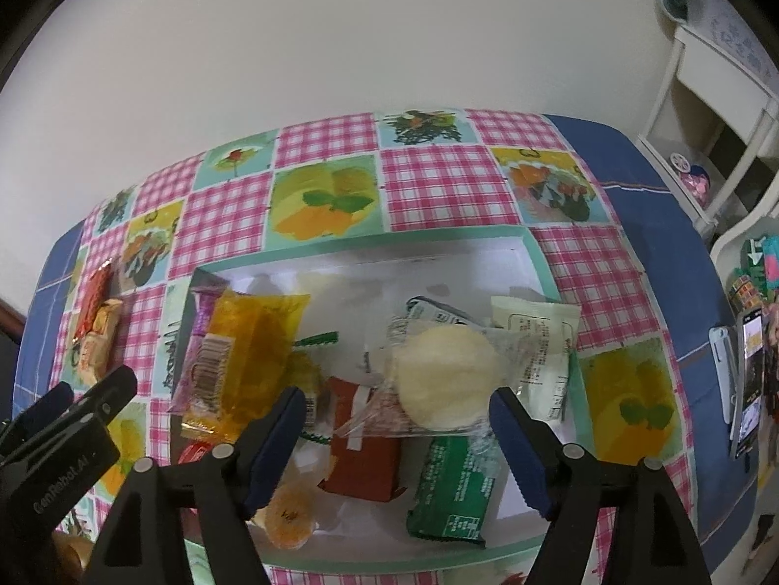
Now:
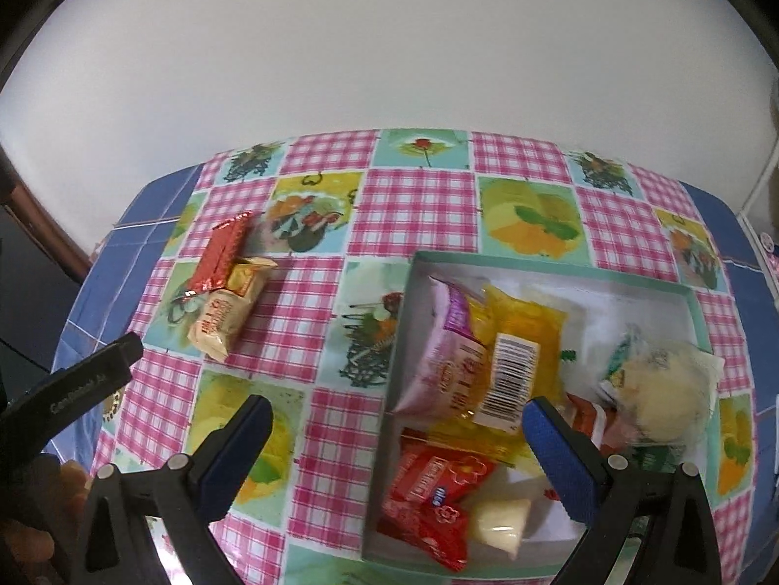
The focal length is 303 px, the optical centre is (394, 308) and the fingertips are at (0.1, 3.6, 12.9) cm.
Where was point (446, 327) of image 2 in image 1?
[194, 333]
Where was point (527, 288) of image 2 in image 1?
[303, 274]
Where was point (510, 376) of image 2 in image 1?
[209, 372]
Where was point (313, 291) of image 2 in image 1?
[147, 318]
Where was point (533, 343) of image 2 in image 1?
[230, 338]
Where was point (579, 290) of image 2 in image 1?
[362, 263]
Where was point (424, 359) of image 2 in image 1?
[184, 364]
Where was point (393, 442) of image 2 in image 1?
[183, 437]
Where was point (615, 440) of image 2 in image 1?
[380, 428]
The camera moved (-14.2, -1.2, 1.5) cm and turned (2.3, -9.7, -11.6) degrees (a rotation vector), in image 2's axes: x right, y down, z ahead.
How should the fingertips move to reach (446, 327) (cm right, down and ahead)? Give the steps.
Match in image 1: (194, 333)
Lens distortion: too large to triangulate
Estimated depth ≈ 18.5 cm
Right of the camera = (x - centre x) × depth / focal length = (446 - 394) × 18.5 / 303 = 3.2 cm
Down from the camera = (y - centre y) × depth / focal length = (327 - 308) × 18.5 / 303 = 1.2 cm
From the fingertips = (right, down, depth) - fingertips = (3.2, 1.2, 18.5) - (0.1, 3.6, 12.9) = (3.1, -2.4, 5.6) cm
Between the fingers? no
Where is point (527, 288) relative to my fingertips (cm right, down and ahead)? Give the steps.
Match in image 1: (303, 274)
Lens distortion: too large to triangulate
Estimated depth ≈ 23.8 cm
Right of the camera ≈ 11.2 cm
Down from the camera ≈ -1.7 cm
From the fingertips = (right, down, depth) - fingertips = (11.2, -1.7, 23.8) - (0.1, 3.6, 12.9) = (11.1, -5.3, 10.9) cm
Between the fingers? no
